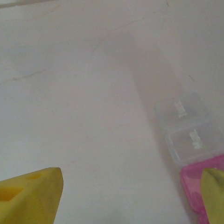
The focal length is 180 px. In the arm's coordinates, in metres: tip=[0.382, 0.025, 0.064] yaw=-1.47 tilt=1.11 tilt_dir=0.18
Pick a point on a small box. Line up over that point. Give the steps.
Small box: at (193, 140)
Spot straight below the gripper: (142, 198)
Gap right in the image ~ 0.044 m
Gap up in the image ~ 0.043 m
Image right, in the arm's axes = (cos(yaw), sin(yaw)) = (cos(-1.47), sin(-1.47)) = (0.101, -0.995)
Image up, in the arm's axes = (-sin(yaw), cos(yaw)) = (0.995, 0.101)
Move = gap right * image right + gap up * image up = 0.044 * (0.101, -0.995) + 0.043 * (0.995, 0.101) = (0.047, -0.039) m
Target = tip + move = (0.382, 0.025) + (0.047, -0.039) = (0.429, -0.014) m
Length of the move = sqrt(0.047**2 + (-0.039)**2) = 0.061 m
Lined up already (within 0.02 m)? 0.061 >= 0.02, so no
